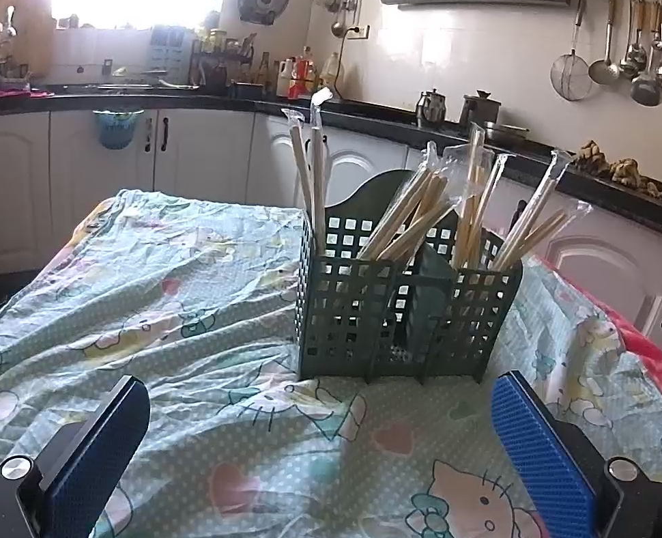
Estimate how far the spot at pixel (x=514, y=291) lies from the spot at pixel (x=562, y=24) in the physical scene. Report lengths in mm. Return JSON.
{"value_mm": 1323}

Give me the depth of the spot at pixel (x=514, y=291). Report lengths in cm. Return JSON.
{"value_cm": 33.1}

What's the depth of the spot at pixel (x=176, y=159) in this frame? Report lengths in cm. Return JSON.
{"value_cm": 150.2}

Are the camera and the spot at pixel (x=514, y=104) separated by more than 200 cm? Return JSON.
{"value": false}

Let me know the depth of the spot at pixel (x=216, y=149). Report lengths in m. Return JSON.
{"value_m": 1.592}

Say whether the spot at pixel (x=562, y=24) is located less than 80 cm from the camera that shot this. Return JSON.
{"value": false}

